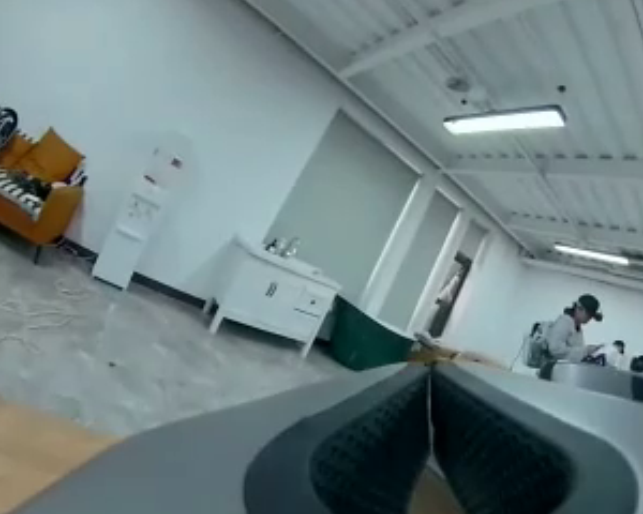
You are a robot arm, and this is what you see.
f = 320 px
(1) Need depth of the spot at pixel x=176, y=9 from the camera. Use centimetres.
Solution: Close to 248.7 centimetres.
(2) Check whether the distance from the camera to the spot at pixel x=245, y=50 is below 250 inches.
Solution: yes
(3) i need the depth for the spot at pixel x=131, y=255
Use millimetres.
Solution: About 2607 millimetres from the camera.
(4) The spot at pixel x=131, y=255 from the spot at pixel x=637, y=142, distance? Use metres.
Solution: They're about 4.243 metres apart.
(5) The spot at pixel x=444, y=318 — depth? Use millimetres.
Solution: I'd say 5051 millimetres.
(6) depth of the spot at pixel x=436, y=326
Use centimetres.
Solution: About 490.1 centimetres from the camera.
